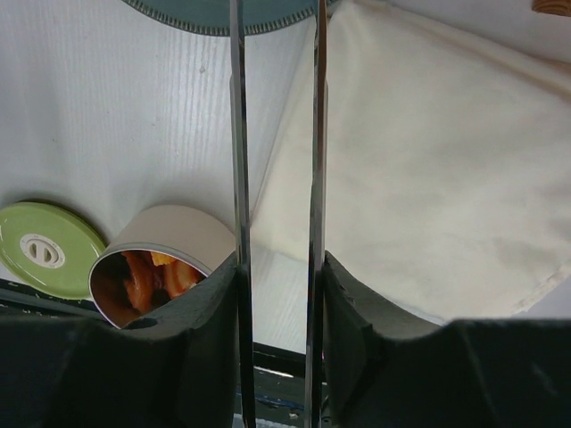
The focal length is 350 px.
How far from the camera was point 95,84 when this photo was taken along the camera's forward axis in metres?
0.24

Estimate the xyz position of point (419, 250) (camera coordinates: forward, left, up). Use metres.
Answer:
(0.274, -0.106, -0.028)

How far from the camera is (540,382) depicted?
0.03 m

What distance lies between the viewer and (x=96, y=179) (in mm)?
291

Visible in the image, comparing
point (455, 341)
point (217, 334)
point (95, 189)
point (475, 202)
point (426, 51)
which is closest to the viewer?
point (455, 341)

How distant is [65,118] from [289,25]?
0.19 m

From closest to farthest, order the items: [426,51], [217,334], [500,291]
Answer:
[217,334] → [426,51] → [500,291]

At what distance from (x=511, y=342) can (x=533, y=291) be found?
0.947 feet

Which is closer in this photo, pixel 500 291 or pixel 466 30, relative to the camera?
pixel 466 30

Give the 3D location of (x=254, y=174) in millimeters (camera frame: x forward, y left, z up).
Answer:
(271, 24, 32)

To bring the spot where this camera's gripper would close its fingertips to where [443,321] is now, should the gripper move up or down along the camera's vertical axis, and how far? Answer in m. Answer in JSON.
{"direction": "down", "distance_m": 0.078}

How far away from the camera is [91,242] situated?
314mm

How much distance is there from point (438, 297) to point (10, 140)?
1.235 feet

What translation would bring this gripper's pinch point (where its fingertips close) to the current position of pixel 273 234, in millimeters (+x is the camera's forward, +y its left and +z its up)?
(132, 8, 1)

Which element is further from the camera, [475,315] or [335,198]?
[475,315]

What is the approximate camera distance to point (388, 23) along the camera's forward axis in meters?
0.19

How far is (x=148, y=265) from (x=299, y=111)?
7.29 inches

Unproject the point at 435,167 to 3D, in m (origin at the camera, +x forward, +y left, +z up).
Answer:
(0.234, -0.101, 0.032)

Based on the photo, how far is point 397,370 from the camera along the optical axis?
49 mm

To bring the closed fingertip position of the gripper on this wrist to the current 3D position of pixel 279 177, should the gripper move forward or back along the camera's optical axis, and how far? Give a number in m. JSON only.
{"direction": "forward", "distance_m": 0.102}

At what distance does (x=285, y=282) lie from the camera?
1.091ft

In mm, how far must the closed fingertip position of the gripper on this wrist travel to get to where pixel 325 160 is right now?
110

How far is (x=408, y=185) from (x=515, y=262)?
10.3 centimetres

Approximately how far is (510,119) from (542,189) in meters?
0.06

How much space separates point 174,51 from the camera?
22.7cm

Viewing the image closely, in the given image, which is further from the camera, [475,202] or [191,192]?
[191,192]

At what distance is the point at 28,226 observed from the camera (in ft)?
1.03
